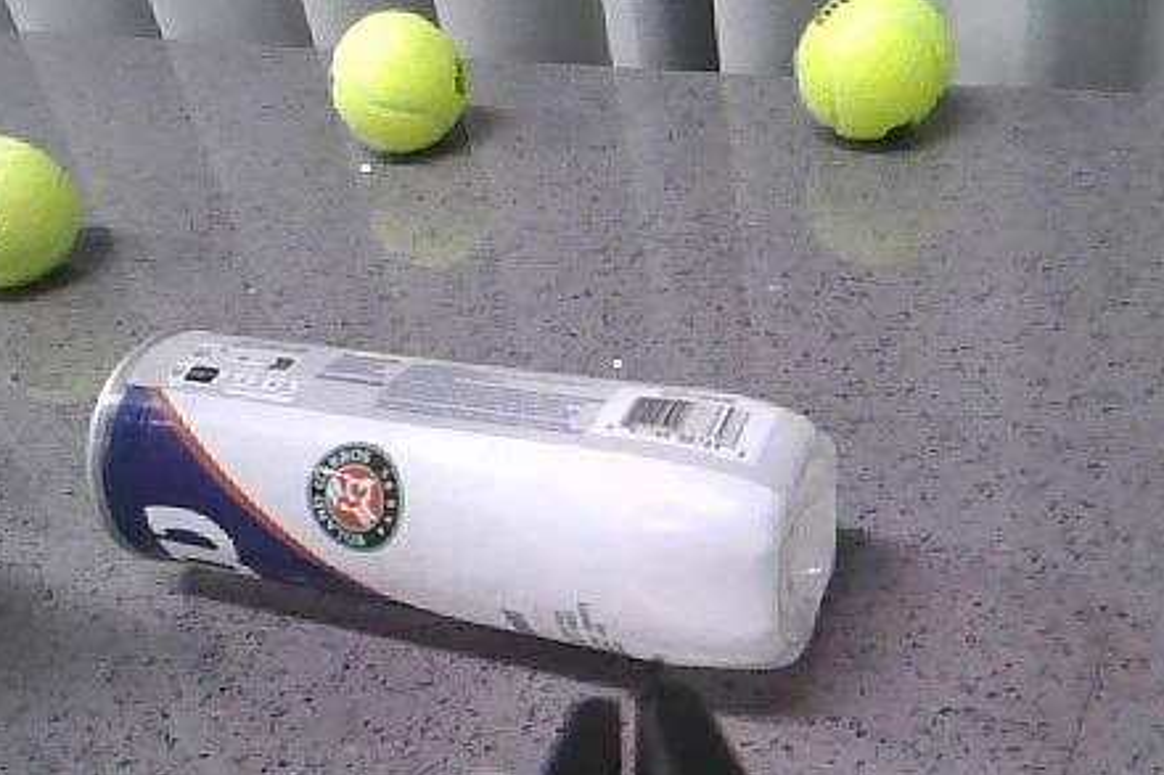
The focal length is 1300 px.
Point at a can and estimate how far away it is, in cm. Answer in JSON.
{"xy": [649, 522], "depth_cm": 31.2}
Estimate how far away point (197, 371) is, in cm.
37.6
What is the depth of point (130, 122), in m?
0.745
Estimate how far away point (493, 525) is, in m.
0.326
